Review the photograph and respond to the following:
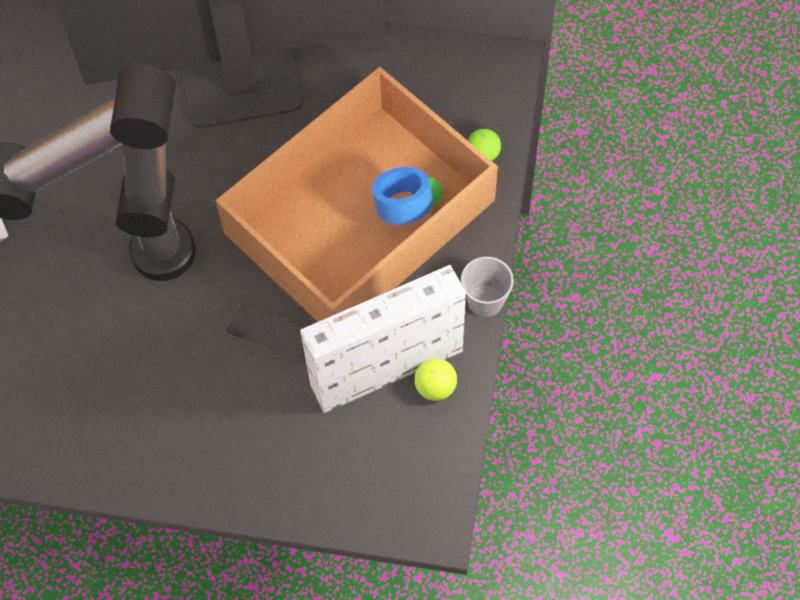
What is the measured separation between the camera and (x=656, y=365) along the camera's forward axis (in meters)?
3.297

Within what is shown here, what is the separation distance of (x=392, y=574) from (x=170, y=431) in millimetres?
781

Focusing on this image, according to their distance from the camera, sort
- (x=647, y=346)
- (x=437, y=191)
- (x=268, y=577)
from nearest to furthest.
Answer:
(x=437, y=191) → (x=268, y=577) → (x=647, y=346)

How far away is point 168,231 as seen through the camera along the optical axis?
2.551 meters

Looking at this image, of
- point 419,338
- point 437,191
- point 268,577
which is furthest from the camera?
point 268,577

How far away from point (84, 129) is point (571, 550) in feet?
4.738

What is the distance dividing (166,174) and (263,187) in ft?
0.738

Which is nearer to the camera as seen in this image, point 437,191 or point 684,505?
point 437,191

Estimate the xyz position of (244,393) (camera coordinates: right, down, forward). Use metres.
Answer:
(-0.269, 0.162, 2.541)

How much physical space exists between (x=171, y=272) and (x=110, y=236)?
15.5 cm

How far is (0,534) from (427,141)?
128.1 centimetres

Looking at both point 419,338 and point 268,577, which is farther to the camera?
point 268,577

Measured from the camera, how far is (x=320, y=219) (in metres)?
2.687

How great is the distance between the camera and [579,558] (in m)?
3.106

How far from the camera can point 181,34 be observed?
2647mm

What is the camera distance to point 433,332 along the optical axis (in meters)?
2.439

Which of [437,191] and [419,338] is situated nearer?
[419,338]

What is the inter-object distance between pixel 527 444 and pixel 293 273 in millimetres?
923

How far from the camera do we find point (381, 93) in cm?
274.3

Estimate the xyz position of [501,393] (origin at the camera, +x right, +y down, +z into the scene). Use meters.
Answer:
(0.226, 0.209, 3.274)

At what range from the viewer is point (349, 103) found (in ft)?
8.790

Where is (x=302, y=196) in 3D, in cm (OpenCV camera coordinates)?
(-18.0, -19.1, 270.9)

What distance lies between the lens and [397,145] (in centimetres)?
275.3
